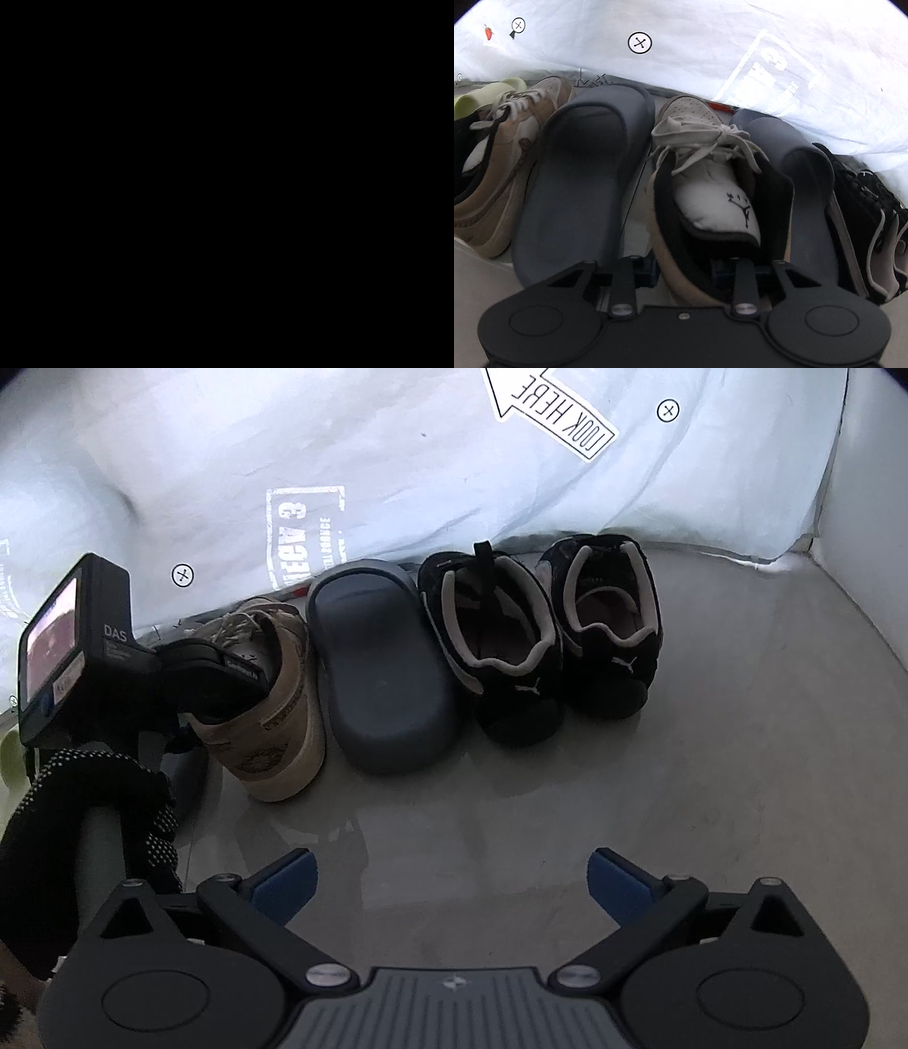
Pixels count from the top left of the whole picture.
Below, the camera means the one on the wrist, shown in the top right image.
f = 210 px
(1) Distance from camera: which is greater, the tan sneaker seen at (717, 209) or the dark grey slide seen at (576, 175)?
Solution: dark grey slide
(2) Distance from camera: which is greater, the spot at pixel (855, 203) or the spot at pixel (530, 213)?
Solution: spot at pixel (855, 203)
(3) Distance from camera: which is greater, the spot at pixel (601, 205) or the spot at pixel (700, 94)?
Solution: spot at pixel (700, 94)
(4) Distance from camera: which is greater, the spot at pixel (780, 272) or the spot at pixel (614, 102)?
Solution: spot at pixel (614, 102)
(5) how far away is the spot at pixel (569, 159) from the camera in this shot
Use centimetres. Digits only.
Solution: 16.8
